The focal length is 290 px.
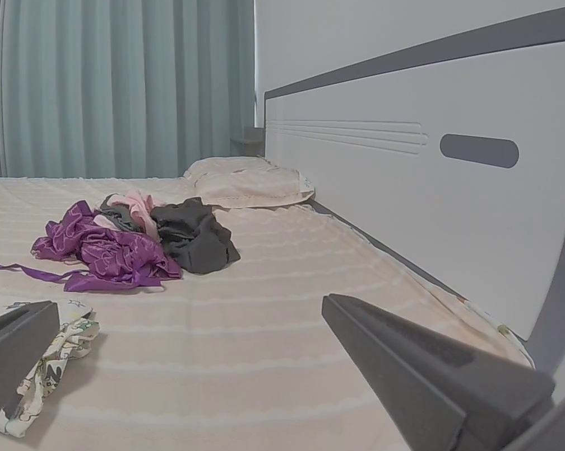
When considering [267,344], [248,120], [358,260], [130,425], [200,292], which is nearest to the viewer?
[130,425]

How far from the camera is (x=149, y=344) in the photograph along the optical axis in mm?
380

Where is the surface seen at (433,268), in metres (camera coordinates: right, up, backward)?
(0.294, -0.089, -0.575)

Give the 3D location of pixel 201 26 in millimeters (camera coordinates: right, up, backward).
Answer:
(-441, 1240, -1501)

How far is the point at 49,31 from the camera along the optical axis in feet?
3.71

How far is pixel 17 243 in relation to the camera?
541mm

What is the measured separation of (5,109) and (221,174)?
161.6cm

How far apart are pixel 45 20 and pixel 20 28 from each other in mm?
189

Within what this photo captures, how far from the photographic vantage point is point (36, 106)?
127.8 centimetres

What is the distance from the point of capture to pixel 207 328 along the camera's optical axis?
44.0 centimetres

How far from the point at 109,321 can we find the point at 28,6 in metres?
2.08

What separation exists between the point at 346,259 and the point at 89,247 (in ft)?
1.88

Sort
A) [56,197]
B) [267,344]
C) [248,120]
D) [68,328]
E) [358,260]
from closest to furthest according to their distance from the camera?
[68,328] < [267,344] < [358,260] < [56,197] < [248,120]

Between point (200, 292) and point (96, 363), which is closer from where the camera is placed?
point (96, 363)

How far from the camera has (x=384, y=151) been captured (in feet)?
2.24

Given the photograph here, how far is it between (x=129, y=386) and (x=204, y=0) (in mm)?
1990

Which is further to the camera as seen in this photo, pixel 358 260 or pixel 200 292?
pixel 358 260

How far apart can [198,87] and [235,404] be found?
1.76 metres

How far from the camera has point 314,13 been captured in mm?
901

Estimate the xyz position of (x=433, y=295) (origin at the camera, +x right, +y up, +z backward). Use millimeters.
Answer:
(286, -136, -556)

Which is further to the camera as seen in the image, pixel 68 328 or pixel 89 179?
pixel 89 179

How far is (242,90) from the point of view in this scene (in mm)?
1752

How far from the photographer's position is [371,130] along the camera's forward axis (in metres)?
0.72
